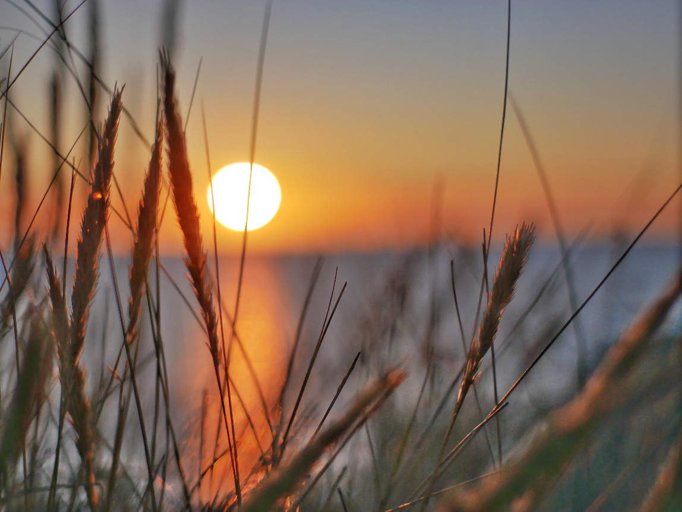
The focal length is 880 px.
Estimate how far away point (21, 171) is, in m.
0.78
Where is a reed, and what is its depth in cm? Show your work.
Pixel: (195, 248)
Opposite edges: (161, 57), (239, 501)
Apparent span = √((239 − 161)² + (501 − 57)²) = 451 px
True span ≈ 27.0 cm
Depth = focal length × true span / apparent span = 880 × 27.0 / 451 = 52.7 cm
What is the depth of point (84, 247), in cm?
52.9
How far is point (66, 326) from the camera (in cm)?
54.4
